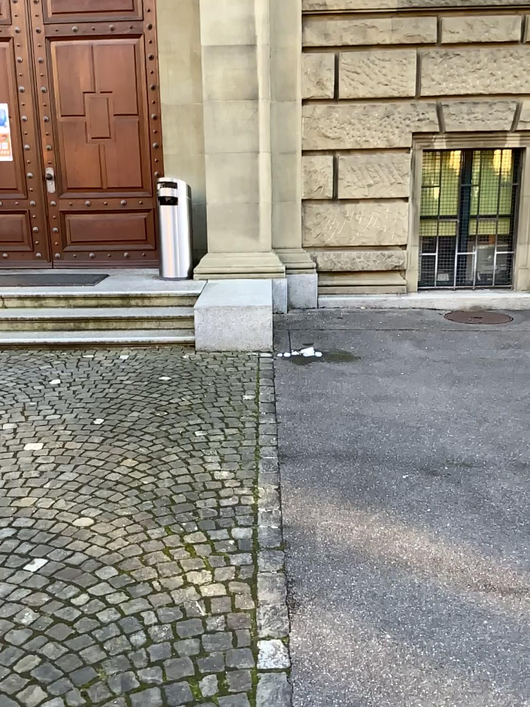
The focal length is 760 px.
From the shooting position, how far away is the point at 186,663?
2.53m

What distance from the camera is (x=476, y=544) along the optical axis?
3281 mm

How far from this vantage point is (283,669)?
2495 millimetres

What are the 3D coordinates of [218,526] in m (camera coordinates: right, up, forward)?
(-0.21, -0.79, 3.47)

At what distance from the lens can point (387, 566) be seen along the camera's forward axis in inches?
122

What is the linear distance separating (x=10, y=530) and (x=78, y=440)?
3.55 feet

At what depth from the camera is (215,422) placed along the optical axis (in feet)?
15.4

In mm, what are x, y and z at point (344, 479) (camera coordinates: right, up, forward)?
(407, -651, 3934)

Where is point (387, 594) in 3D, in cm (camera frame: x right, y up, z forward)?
(46, -92, 291)

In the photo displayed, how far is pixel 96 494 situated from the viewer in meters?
3.79

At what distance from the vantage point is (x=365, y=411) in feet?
16.2

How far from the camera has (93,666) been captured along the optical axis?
251 cm

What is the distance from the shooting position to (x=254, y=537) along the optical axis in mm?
3361
